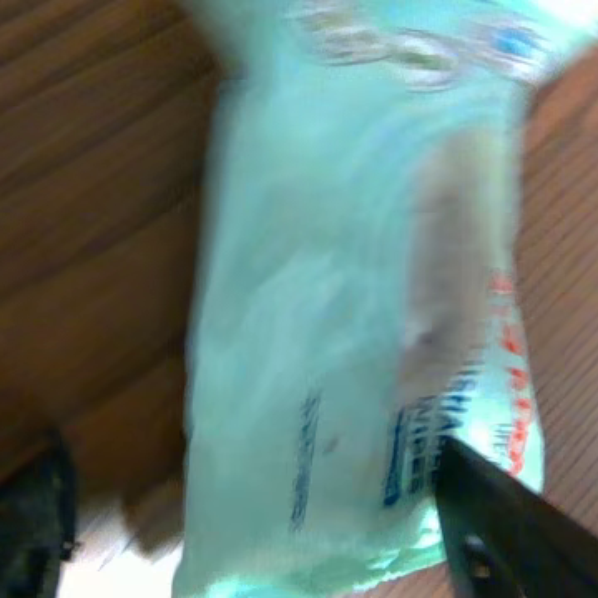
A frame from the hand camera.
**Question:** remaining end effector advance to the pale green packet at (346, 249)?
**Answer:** 1.7 centimeters.

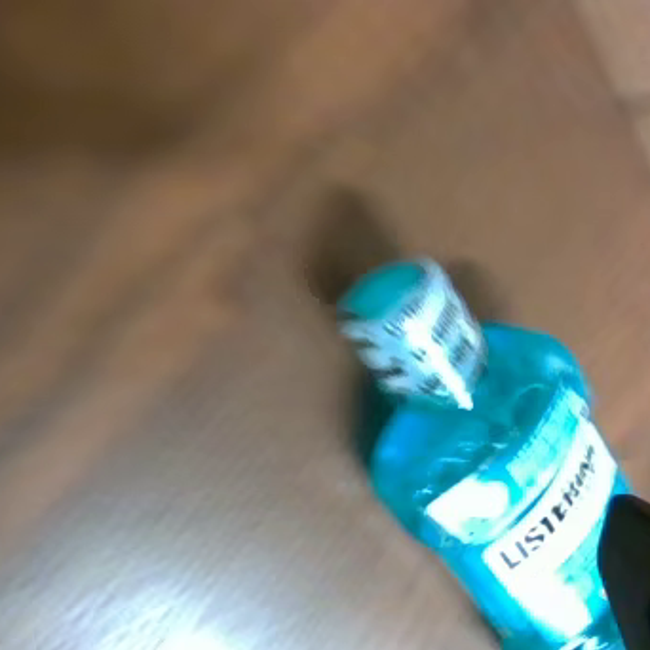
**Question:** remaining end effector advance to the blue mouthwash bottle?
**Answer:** 7.9 centimeters.

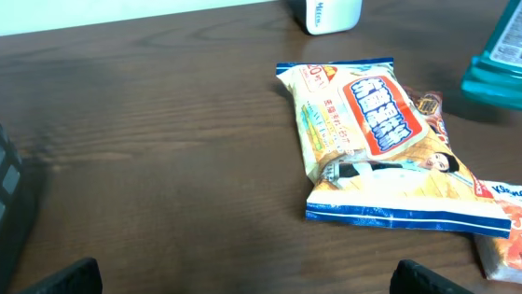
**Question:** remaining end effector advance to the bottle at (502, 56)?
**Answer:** 20.5 centimeters.

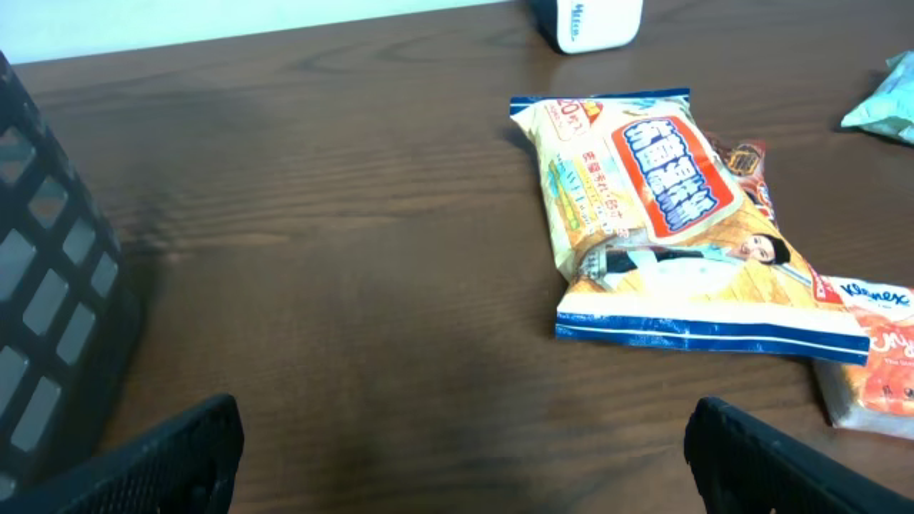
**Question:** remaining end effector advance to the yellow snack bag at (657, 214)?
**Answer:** 16.5 centimeters.

